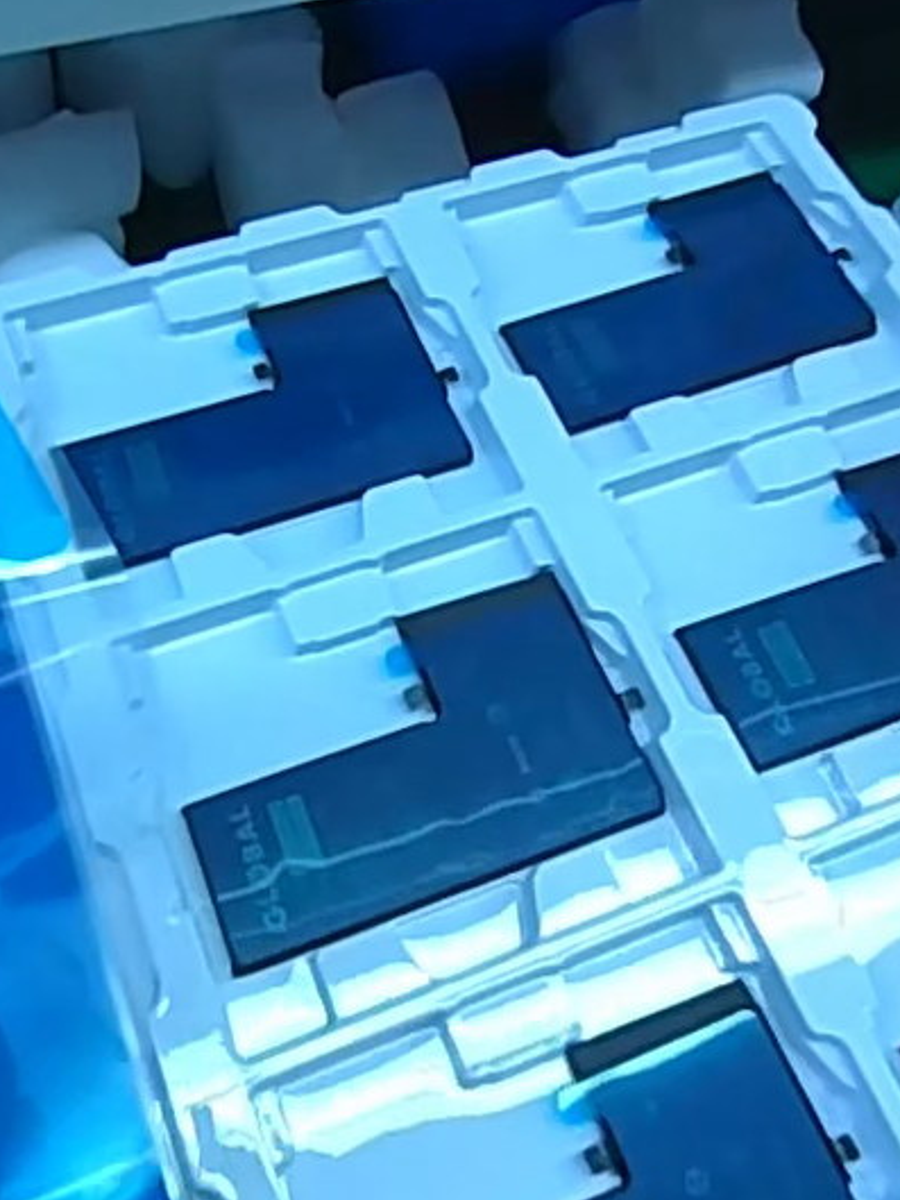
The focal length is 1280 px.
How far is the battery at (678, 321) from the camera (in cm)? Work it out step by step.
Endpoints: (515, 362), (839, 253)
Actual span ≈ 10.2 cm
Span in the image = sqrt((839 - 515)^2 + (362 - 253)^2) = 342 px
Depth = focal length * actual span / span in the image = 1280 * 10.2 / 342 = 38.2 cm
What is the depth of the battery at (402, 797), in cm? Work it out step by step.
Endpoints: (194, 855), (616, 693)
Actual span ≈ 10.8 cm
Span in the image = sqrt((616 - 194)^2 + (855 - 693)^2) = 452 px
Depth = focal length * actual span / span in the image = 1280 * 10.8 / 452 = 30.6 cm
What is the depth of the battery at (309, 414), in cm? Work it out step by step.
Endpoints: (66, 471), (430, 357)
Actual span ≈ 10.5 cm
Span in the image = sqrt((430 - 66)^2 + (471 - 357)^2) = 381 px
Depth = focal length * actual span / span in the image = 1280 * 10.5 / 381 = 35.3 cm
